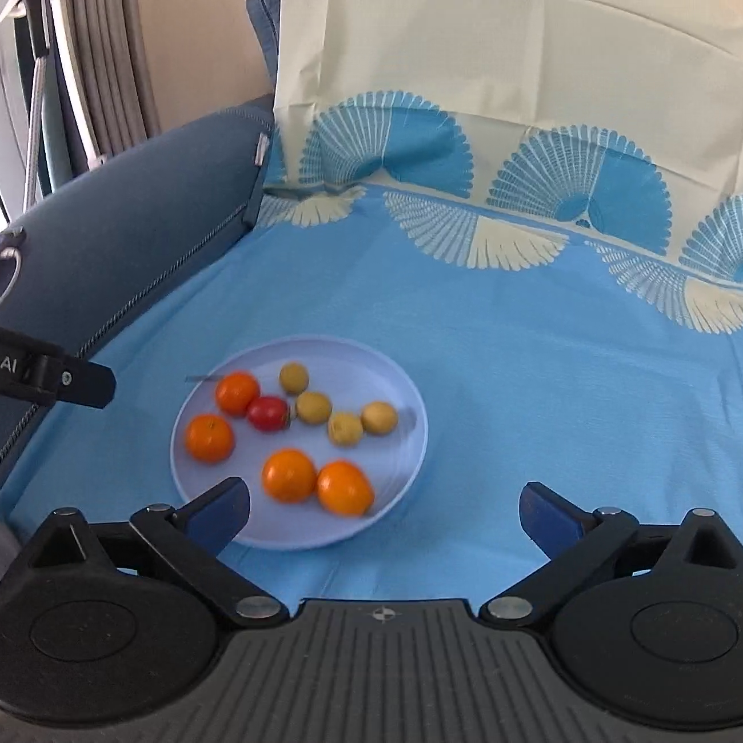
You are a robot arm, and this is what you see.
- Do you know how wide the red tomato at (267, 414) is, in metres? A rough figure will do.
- 0.03 m
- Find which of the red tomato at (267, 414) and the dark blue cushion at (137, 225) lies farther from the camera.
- the dark blue cushion
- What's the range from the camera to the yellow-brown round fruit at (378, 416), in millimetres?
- 315 mm
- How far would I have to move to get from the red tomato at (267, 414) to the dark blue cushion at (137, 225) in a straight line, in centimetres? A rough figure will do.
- 28 cm
